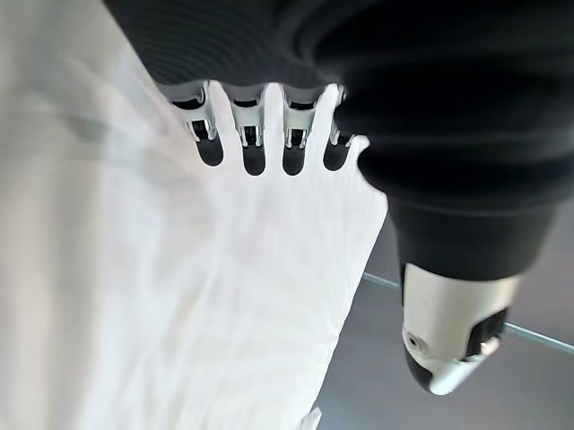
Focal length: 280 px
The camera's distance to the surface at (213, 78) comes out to 0.078m.
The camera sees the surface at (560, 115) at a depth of 0.044m.
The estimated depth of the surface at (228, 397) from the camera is 0.417m.
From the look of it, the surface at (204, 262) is 0.264m from the camera.
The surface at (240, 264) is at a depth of 0.323m.
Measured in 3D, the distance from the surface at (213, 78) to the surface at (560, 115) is 0.076m.
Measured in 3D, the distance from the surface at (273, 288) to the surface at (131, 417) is 0.228m.
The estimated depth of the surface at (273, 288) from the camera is 0.430m.
